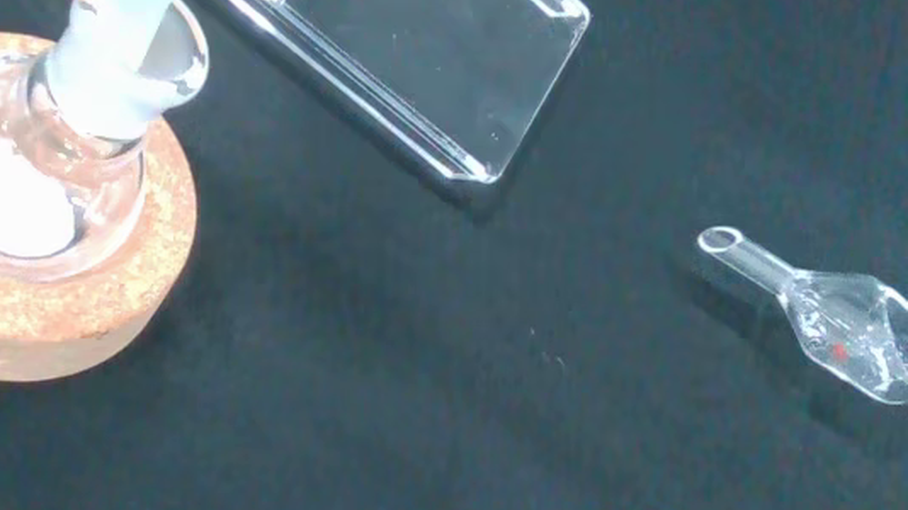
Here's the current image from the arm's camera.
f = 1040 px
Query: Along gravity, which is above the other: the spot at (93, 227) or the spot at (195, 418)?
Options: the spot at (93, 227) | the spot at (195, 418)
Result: the spot at (93, 227)
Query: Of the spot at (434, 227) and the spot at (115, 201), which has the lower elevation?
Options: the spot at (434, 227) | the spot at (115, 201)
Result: the spot at (434, 227)
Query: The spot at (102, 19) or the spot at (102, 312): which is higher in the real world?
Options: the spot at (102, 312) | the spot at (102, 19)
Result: the spot at (102, 19)
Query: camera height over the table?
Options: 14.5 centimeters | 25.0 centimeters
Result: 25.0 centimeters
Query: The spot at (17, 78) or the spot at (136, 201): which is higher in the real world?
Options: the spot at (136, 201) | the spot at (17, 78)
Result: the spot at (17, 78)
